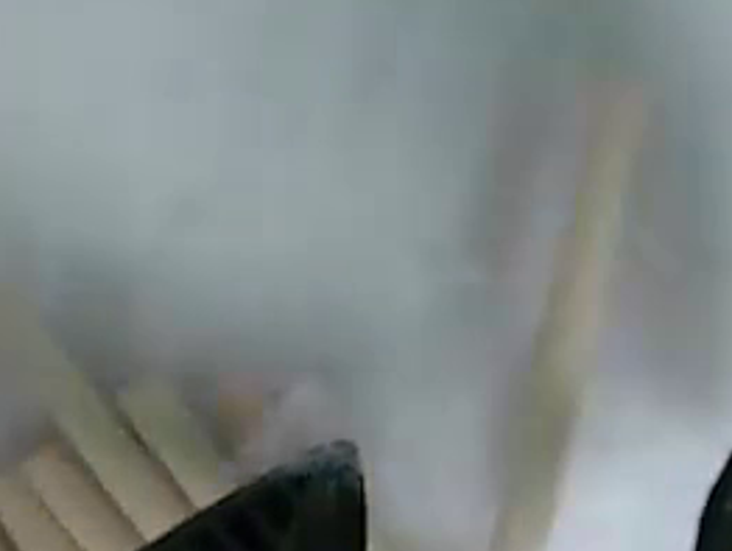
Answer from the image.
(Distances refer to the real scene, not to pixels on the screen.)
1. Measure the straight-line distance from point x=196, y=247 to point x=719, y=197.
2.2 in
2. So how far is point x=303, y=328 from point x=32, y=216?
1.2 in
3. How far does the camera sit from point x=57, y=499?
5.3 in
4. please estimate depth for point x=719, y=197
5.4 in
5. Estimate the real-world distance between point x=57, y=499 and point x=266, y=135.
1.7 in
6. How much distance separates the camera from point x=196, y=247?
5.3 in
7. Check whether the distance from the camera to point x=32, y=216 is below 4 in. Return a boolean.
false
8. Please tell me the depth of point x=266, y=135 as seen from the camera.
5.2 in
